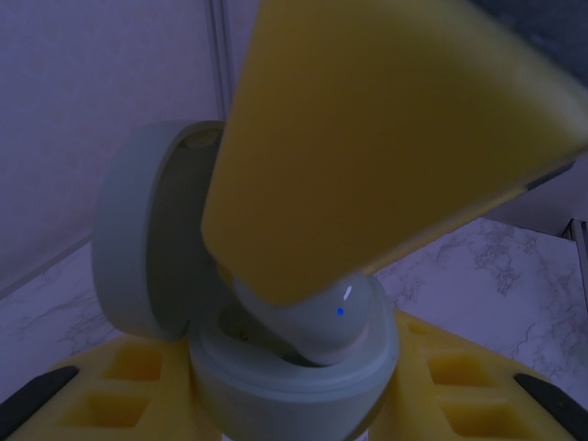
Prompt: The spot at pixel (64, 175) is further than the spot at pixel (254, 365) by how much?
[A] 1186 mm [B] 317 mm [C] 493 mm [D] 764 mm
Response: [C] 493 mm

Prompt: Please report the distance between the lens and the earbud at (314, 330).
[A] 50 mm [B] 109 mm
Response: [A] 50 mm

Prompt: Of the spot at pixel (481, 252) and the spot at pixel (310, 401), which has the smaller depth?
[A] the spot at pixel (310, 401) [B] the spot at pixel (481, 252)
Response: [A] the spot at pixel (310, 401)

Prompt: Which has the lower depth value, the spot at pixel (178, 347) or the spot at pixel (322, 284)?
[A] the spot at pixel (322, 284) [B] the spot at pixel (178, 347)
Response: [A] the spot at pixel (322, 284)

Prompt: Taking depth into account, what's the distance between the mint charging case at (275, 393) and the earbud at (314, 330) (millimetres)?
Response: 16 mm.

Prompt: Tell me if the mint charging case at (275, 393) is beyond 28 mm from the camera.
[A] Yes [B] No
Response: [A] Yes

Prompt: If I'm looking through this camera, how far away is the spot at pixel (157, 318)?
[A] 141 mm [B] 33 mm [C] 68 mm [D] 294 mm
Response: [C] 68 mm

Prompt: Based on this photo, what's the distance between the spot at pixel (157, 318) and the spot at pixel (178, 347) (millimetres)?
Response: 8 mm.

